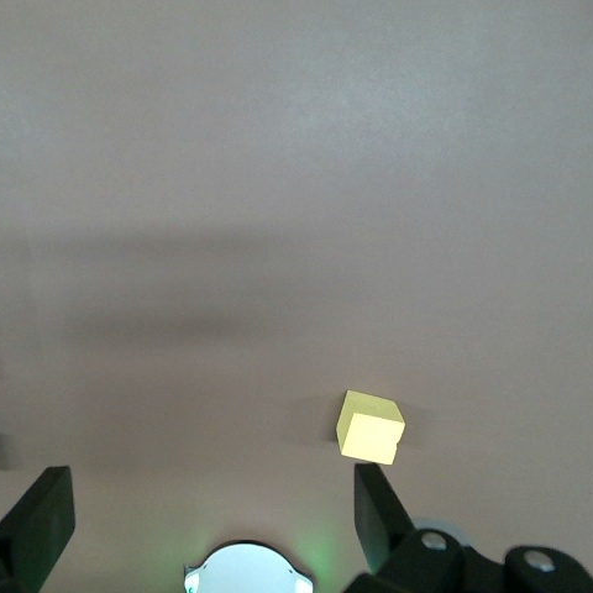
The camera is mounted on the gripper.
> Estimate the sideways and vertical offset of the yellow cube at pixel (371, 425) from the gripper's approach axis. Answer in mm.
Right 161 mm / down 135 mm
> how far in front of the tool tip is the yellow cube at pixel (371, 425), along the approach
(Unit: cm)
Roughly 38.2 cm
